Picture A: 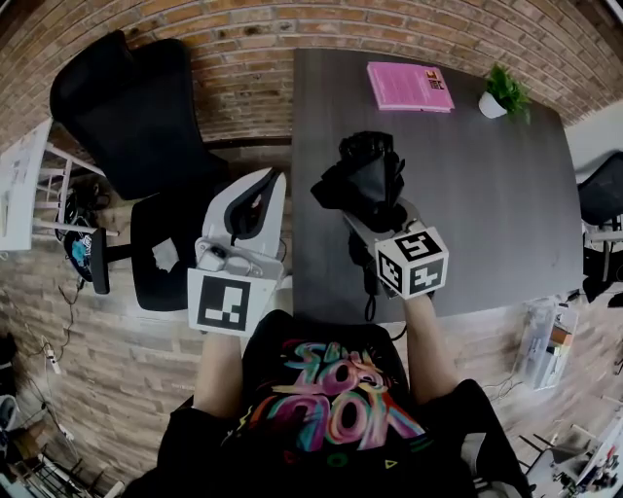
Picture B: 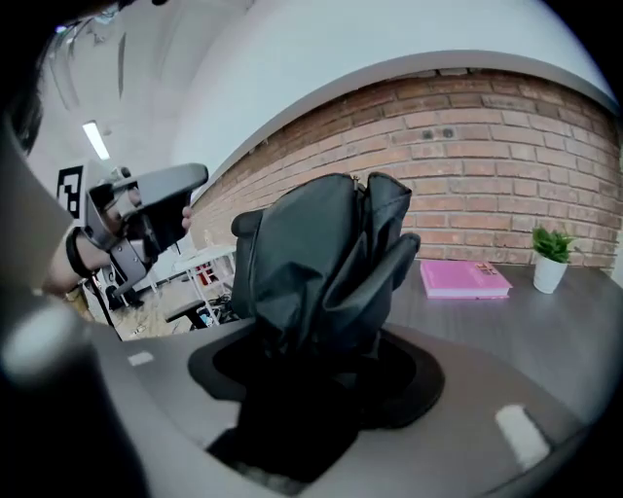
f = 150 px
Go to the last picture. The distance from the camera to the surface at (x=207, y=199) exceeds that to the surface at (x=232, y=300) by 78.4 centimetres.
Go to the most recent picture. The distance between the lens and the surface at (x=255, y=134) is 61.4 centimetres.
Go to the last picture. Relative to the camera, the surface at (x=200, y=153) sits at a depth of 106.7 centimetres.
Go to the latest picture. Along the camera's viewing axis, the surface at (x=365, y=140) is 46.5 centimetres out.
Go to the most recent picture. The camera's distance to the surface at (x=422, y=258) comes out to 48.4 centimetres.
